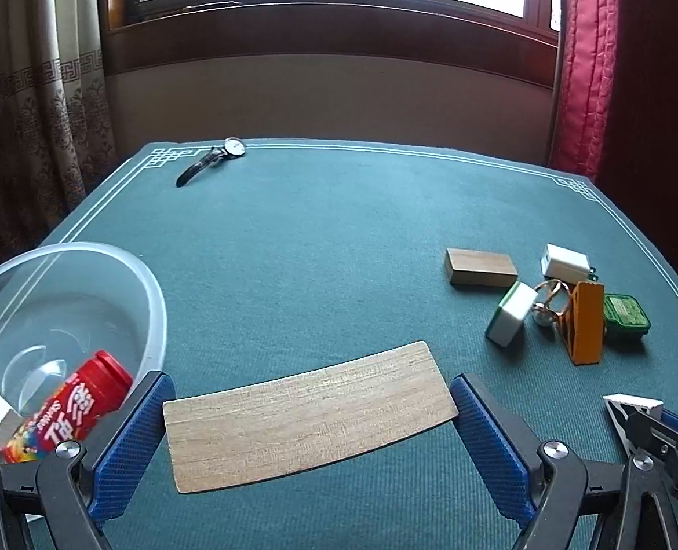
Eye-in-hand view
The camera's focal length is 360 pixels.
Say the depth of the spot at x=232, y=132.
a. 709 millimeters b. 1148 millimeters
a.
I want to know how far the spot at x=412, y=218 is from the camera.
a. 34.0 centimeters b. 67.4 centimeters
a.
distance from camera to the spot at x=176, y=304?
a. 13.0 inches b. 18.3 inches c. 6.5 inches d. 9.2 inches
d.
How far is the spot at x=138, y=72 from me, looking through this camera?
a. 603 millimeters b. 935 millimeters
a.
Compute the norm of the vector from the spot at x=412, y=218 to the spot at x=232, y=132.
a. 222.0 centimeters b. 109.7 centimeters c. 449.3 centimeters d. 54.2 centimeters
d.
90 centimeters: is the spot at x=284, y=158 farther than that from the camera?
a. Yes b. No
b.
